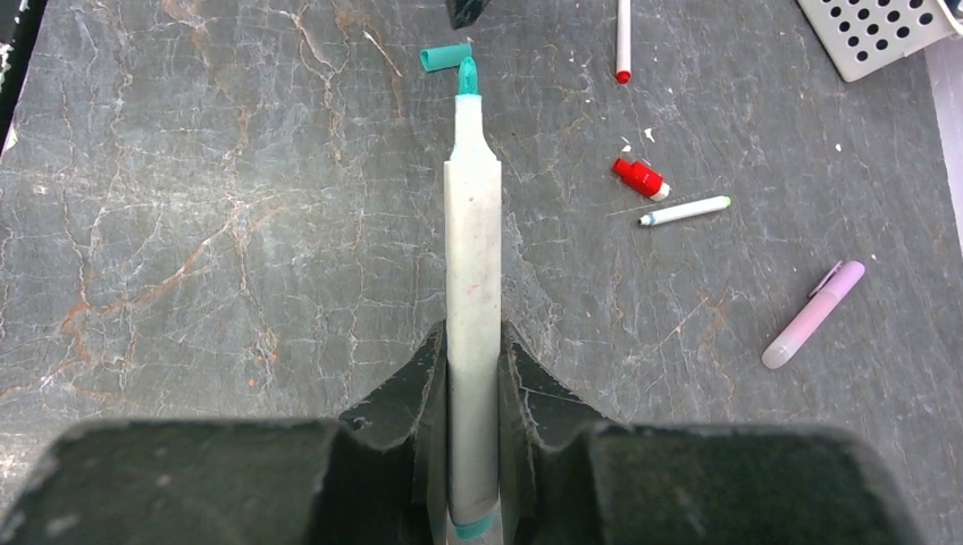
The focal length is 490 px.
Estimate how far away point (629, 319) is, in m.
0.311
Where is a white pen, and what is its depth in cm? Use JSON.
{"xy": [710, 204], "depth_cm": 34.4}
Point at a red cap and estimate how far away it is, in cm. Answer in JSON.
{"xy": [636, 175], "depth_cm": 32.1}
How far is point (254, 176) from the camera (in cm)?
25.1
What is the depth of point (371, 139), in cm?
27.7
